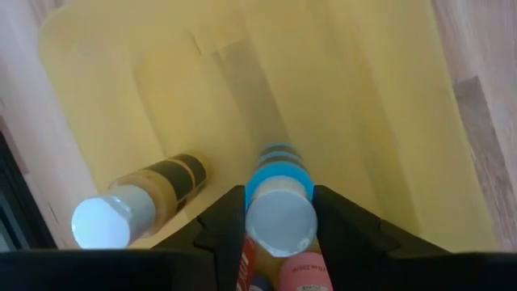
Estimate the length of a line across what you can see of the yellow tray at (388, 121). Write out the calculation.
Physical span ≈ 29.7 cm
Opposite edges: (69, 125), (462, 125)
Span in the image = 462 − 69 = 393 px
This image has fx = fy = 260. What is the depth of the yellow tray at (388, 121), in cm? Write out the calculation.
Distance from the camera = focal length × physical span / span in the image = 260 × 29.7 / 393 = 19.6 cm
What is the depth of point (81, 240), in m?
0.107
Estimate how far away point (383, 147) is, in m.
0.185
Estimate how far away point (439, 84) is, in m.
0.176
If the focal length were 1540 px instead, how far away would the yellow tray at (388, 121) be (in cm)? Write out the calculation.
Distance from the camera = focal length × physical span / span in the image = 1540 × 29.7 / 393 = 116.4 cm
